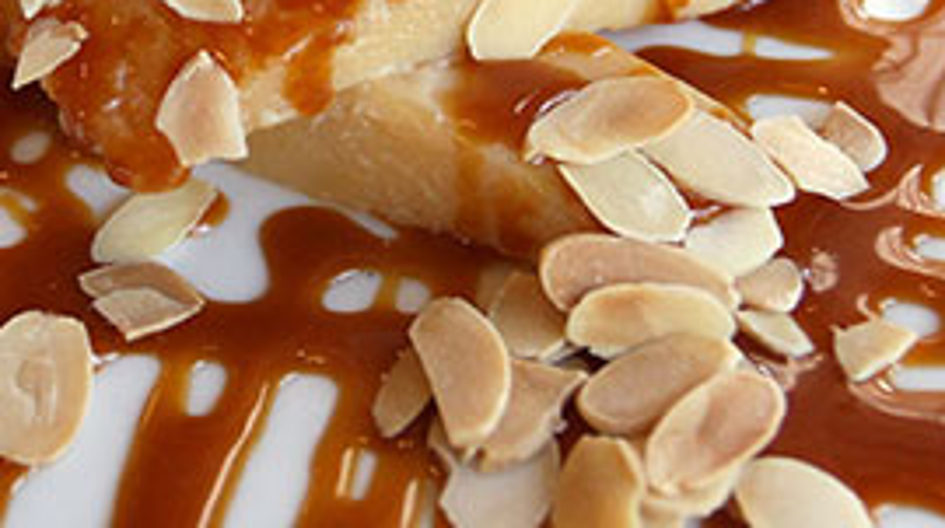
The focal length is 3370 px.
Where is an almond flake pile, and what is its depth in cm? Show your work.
Position in the image: (624, 410)
Endpoints: (393, 368), (869, 515)
Apparent size = sqrt((869 - 393)**2 + (515 - 368)**2) = 498 px
Real size ~ 5.4 cm
Depth = focal length * real size / apparent size = 3370 * 5.4 / 498 = 36.5 cm
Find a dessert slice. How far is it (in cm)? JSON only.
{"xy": [383, 120], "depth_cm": 39.4}
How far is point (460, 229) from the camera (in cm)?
39.7
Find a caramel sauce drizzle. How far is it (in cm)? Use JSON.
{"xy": [355, 347], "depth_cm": 38.0}
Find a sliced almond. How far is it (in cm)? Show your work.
Position in the image: (621, 267)
Endpoints: (544, 264), (726, 277)
Apparent size = sqrt((726 - 544)**2 + (277 - 264)**2) = 182 px
Real size ~ 2.0 cm
Depth = focal length * real size / apparent size = 3370 * 2.0 / 182 = 37.0 cm
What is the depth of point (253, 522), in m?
0.360
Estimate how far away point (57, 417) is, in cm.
37.0
